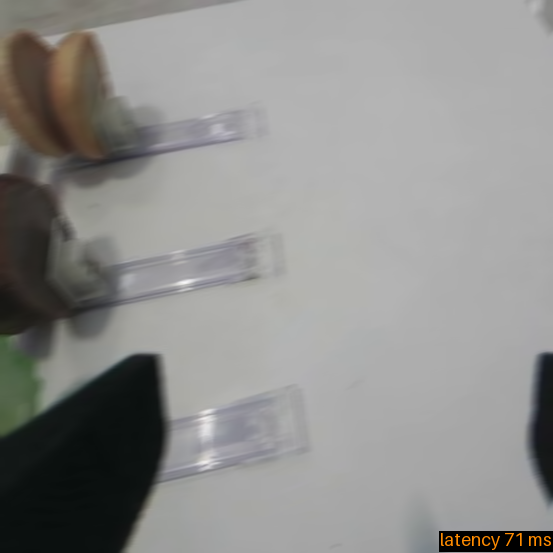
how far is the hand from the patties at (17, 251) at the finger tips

Around 28.3 cm

